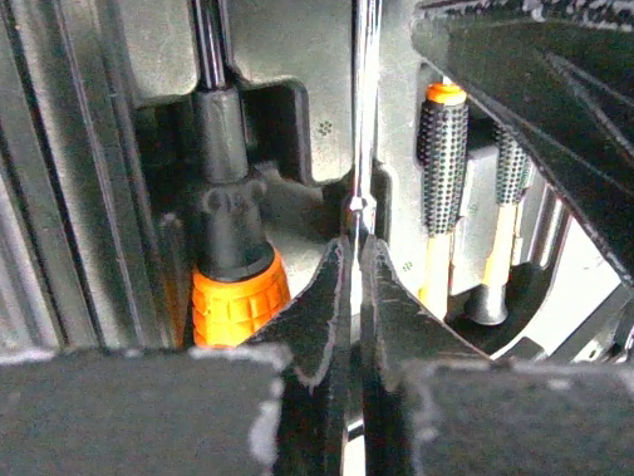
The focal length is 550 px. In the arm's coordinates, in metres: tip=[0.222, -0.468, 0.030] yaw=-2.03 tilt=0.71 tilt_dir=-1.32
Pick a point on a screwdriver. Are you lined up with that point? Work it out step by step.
Screwdriver: at (239, 273)
Going straight down, the gripper lands at: (356, 251)
Offset right in the picture ≈ -0.036 m
Offset up in the picture ≈ 0.011 m (measured parallel to the ground, though from here the point appears below the landing spot)
Picture right, in the arm's axes = (cos(yaw), sin(yaw)) = (cos(-2.03), sin(-2.03)) = (-0.443, -0.896)
Picture up, in the arm's axes = (-sin(yaw), cos(yaw)) = (0.896, -0.443)
Move = offset right × picture right + offset up × picture up = -0.036 × (-0.443, -0.896) + 0.011 × (0.896, -0.443) = (0.026, 0.027) m
New position = tip + move = (0.222, -0.468) + (0.026, 0.027) = (0.248, -0.441) m
Length of the move = √(0.026² + 0.027²) = 0.037 m
Lined up (within 0.02 m)? 0.037 ≥ 0.02, so no
